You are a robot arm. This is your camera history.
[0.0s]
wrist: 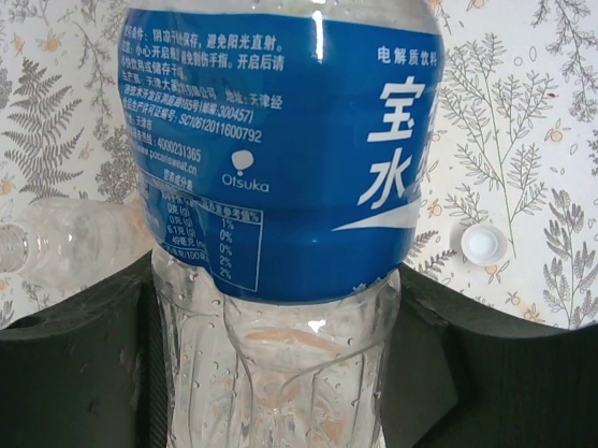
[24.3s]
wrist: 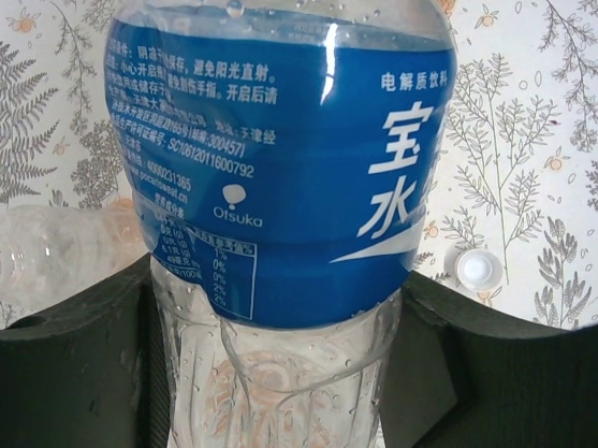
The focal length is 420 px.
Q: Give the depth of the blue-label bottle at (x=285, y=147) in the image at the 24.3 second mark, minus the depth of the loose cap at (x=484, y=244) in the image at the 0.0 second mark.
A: -25.6 cm
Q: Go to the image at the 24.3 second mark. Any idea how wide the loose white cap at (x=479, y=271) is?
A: Approximately 3.4 cm
